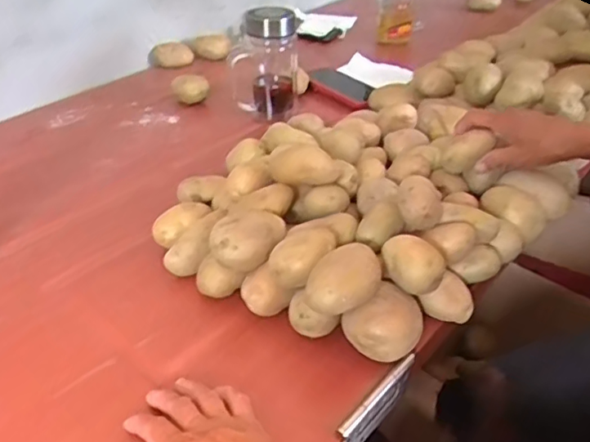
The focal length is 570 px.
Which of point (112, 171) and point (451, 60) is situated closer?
point (112, 171)

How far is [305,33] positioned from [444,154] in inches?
26.53

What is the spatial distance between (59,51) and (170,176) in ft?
1.226

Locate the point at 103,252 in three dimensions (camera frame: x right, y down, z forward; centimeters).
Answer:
(-21.6, 3.6, 64.1)

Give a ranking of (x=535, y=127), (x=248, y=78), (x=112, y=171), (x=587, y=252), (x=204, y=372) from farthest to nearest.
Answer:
(x=587, y=252) → (x=248, y=78) → (x=112, y=171) → (x=535, y=127) → (x=204, y=372)

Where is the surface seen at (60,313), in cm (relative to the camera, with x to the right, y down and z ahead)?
(-24.0, 9.4, 58.0)

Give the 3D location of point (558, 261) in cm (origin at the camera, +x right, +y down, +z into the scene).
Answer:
(47.8, 7.4, 104.8)

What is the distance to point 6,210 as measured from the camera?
708 millimetres

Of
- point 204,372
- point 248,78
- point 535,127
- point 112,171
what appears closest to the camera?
point 204,372

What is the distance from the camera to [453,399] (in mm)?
548

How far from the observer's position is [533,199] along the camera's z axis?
0.614 meters

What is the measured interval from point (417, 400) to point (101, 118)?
2.103 feet

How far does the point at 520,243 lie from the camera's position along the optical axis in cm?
59.3

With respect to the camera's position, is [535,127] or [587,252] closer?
[535,127]

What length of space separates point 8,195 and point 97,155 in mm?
133

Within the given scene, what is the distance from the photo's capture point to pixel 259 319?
549 millimetres

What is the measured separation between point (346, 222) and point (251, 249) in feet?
0.322

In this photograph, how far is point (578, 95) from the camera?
767 mm

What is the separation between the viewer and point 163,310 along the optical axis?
582 millimetres

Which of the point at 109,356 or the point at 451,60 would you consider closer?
the point at 109,356

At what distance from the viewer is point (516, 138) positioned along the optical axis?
62.9cm

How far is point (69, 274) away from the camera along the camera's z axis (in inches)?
24.24

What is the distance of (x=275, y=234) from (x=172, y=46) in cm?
69.8
